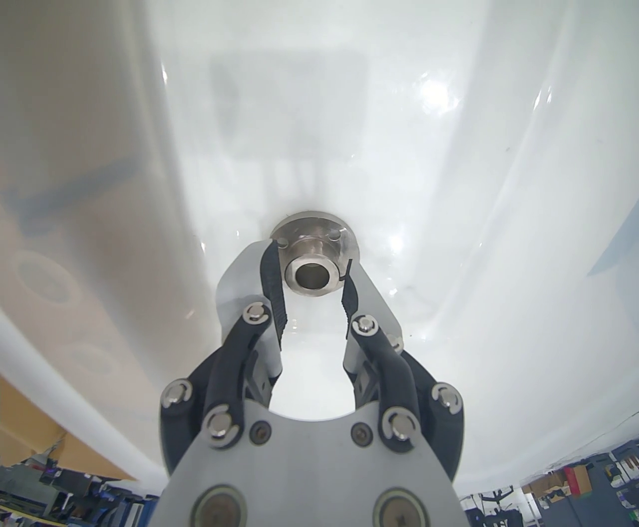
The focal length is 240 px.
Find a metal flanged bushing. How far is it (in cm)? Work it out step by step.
Location: (310, 273)
Edges: (306, 212), (329, 292)
Size in the image = sqrt((329 - 306)^2 + (292 - 212)^2) = 83 px
Real size ≈ 4.6 cm
Depth = focal length * real size / size in the image = 240 * 4.6 / 83 = 13.3 cm
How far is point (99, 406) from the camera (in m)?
0.084
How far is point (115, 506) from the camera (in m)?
2.759
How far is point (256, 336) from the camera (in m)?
0.085
